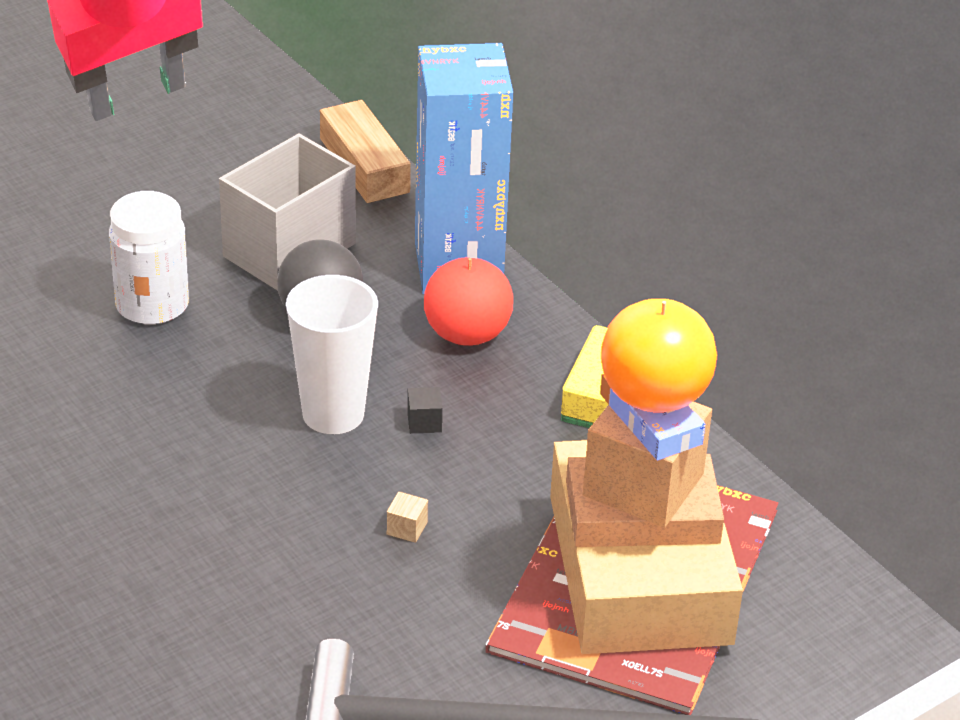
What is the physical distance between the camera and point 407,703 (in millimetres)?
1548

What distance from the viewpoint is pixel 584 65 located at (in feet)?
12.778

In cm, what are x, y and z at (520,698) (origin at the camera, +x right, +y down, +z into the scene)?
(2.8, 23.5, 158.8)

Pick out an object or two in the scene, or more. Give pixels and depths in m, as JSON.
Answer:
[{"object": "jar", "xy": [148, 258], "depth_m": 1.835}, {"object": "box", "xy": [462, 155], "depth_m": 1.841}]

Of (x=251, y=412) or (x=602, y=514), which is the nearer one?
(x=602, y=514)

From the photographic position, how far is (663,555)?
5.273 ft

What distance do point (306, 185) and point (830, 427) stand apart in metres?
1.399

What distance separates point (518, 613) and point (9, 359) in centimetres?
49.2

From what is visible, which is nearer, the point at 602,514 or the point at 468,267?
the point at 602,514

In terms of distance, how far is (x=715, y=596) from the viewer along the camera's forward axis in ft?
5.202

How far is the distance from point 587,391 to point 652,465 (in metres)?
0.232

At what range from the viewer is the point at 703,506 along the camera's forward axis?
1.610 m

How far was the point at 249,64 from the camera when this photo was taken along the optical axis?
2191mm

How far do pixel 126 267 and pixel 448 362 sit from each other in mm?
271

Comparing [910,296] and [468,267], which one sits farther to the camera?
[910,296]

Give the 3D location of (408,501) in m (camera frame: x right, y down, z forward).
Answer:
(-0.053, 0.105, 1.702)

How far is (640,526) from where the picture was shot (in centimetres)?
160.1

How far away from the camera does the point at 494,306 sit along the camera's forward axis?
72.47 inches
